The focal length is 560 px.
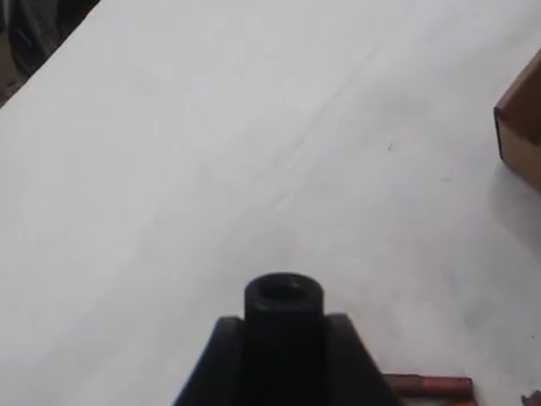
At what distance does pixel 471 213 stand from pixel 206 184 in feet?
0.609

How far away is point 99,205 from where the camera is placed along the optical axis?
0.445 meters

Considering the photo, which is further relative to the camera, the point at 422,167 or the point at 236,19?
the point at 236,19

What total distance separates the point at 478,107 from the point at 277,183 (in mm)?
140

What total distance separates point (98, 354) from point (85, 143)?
0.189 metres

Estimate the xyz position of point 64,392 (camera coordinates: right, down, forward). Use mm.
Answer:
(-133, 122, 375)

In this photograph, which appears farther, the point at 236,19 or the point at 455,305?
the point at 236,19

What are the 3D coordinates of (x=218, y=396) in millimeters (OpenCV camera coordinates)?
(-8, 30, 89)

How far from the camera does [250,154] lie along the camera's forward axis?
15.84 inches

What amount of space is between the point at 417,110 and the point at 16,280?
0.324 metres

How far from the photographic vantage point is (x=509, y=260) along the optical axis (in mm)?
299

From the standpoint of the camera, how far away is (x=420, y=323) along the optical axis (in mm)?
301

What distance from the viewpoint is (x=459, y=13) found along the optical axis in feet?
1.302

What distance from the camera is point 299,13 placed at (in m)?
0.462

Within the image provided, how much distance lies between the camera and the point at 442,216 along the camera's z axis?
32.6cm

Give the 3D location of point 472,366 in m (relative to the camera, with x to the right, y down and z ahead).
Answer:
(0.101, 0.082, 0.280)

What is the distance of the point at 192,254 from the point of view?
385mm

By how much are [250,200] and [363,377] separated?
0.293 meters

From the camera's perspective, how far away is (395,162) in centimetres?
35.4

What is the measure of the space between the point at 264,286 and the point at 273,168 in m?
0.279
